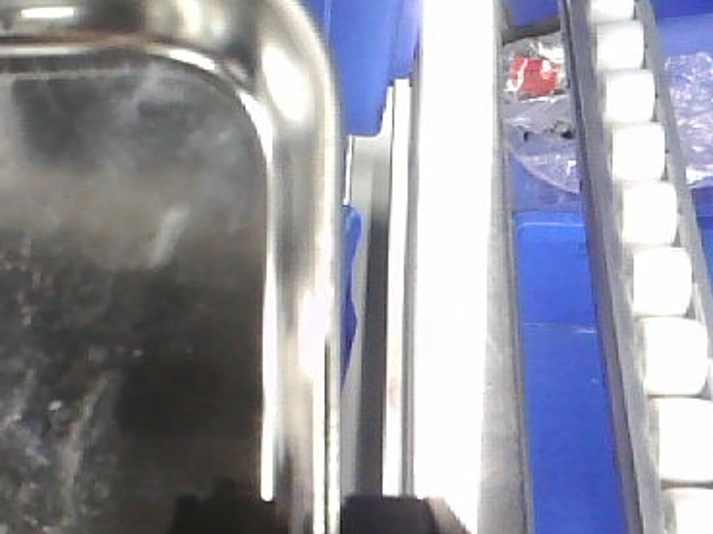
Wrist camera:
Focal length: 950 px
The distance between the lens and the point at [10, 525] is 0.170 meters.
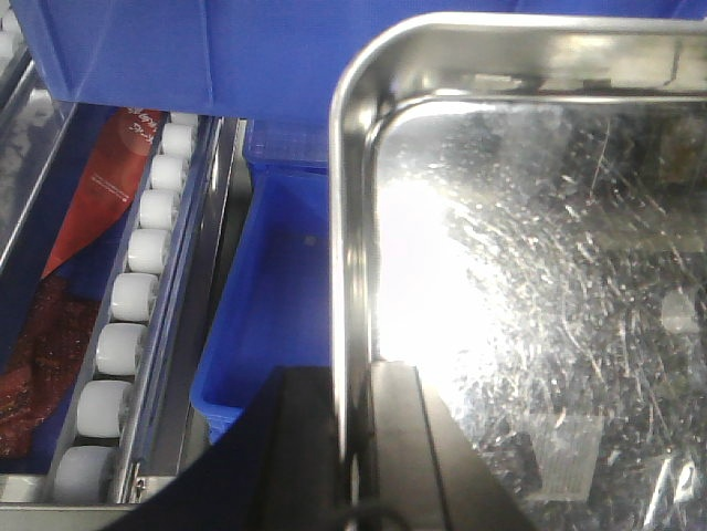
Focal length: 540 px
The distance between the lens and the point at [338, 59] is 0.370 meters.
